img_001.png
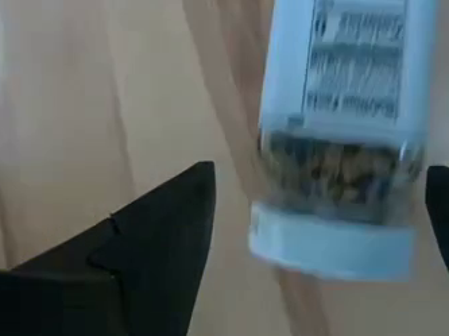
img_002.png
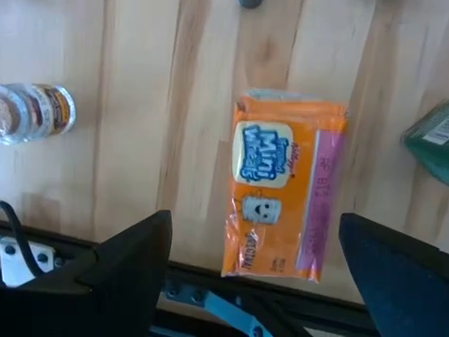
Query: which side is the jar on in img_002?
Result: left
